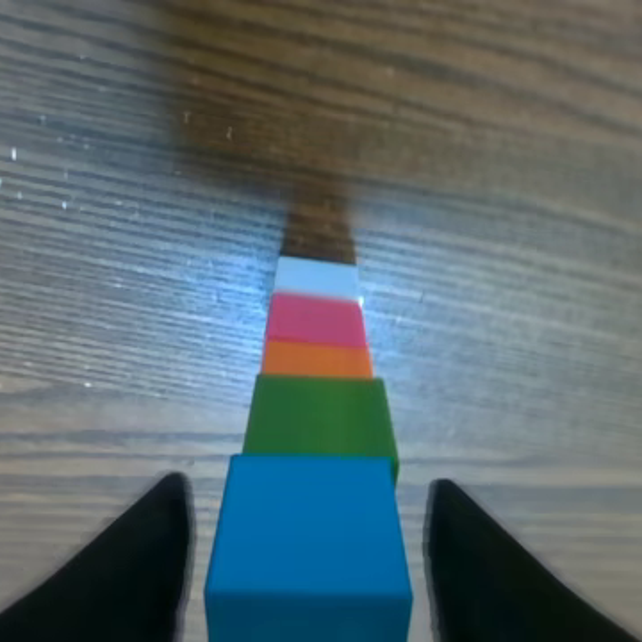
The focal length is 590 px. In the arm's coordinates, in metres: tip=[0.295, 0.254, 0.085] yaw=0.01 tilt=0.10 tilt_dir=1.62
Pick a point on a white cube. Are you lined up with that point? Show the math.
White cube: at (318, 279)
Where the gripper would land: (313, 300)
Error right in the picture ≈ 0.001 m
Error up in the picture ≈ 0.013 m
Picture right, in the arm's axes = (cos(yaw), sin(yaw)) = (cos(0.01), sin(0.01)) = (1.000, 0.010)
Picture up, in the arm's axes = (-sin(yaw), cos(yaw)) = (-0.010, 1.000)
Move = error right × picture right + error up × picture up = 0.001 × (1.000, 0.010) + 0.013 × (-0.010, 1.000) = (0.001, 0.013) m
New position = tip + move = (0.295, 0.254) + (0.001, 0.013) = (0.296, 0.267) m
Distance to move = √(0.001² + 0.013²) = 0.013 m
Lined up (within 0.02 m)? 0.013 < 0.02, so yes
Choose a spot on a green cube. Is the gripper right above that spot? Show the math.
Green cube: at (321, 419)
Where the gripper would land: (313, 300)
Error right in the picture ≈ 0.002 m
Error up in the picture ≈ 0.011 m, after correcting for the viewing angle (in raw pixels, the point is below the landing spot)
Picture right, in the arm's axes = (cos(yaw), sin(yaw)) = (cos(0.01), sin(0.01)) = (1.000, 0.010)
Picture up, in the arm's axes = (-sin(yaw), cos(yaw)) = (-0.010, 1.000)
Move = error right × picture right + error up × picture up = 0.002 × (1.000, 0.010) + 0.011 × (-0.010, 1.000) = (0.002, 0.011) m
New position = tip + move = (0.295, 0.254) + (0.002, 0.011) = (0.297, 0.265) m
Distance to move = √(0.002² + 0.011²) = 0.011 m
Lined up (within 0.02 m)? 0.011 < 0.02, so yes
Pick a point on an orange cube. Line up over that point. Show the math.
Orange cube: at (316, 362)
Where the gripper would land: (313, 300)
Error right in the picture ≈ 0.001 m
Error up in the picture ≈ 0.012 m, after correcting for the viewing angle (in raw pixels, the point is below the landing spot)
Picture right, in the arm's axes = (cos(yaw), sin(yaw)) = (cos(0.01), sin(0.01)) = (1.000, 0.010)
Picture up, in the arm's axes = (-sin(yaw), cos(yaw)) = (-0.010, 1.000)
Move = error right × picture right + error up × picture up = 0.001 × (1.000, 0.010) + 0.012 × (-0.010, 1.000) = (0.001, 0.012) m
New position = tip + move = (0.295, 0.254) + (0.001, 0.012) = (0.296, 0.266) m
Distance to move = √(0.001² + 0.012²) = 0.012 m
Already lined up (within 0.02 m)? 0.012 < 0.02, so yes
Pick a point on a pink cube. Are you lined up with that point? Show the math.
Pink cube: at (316, 320)
Where the gripper would land: (313, 300)
Error right in the picture ≈ 0.001 m
Error up in the picture ≈ 0.013 m, after correcting for the viewing angle (in raw pixels, the point is below the landing spot)
Picture right, in the arm's axes = (cos(yaw), sin(yaw)) = (cos(0.01), sin(0.01)) = (1.000, 0.010)
Picture up, in the arm's axes = (-sin(yaw), cos(yaw)) = (-0.010, 1.000)
Move = error right × picture right + error up × picture up = 0.001 × (1.000, 0.010) + 0.013 × (-0.010, 1.000) = (0.001, 0.013) m
New position = tip + move = (0.295, 0.254) + (0.001, 0.013) = (0.296, 0.267) m
Distance to move = √(0.001² + 0.013²) = 0.013 m
Lined up (within 0.02 m)? 0.013 < 0.02, so yes
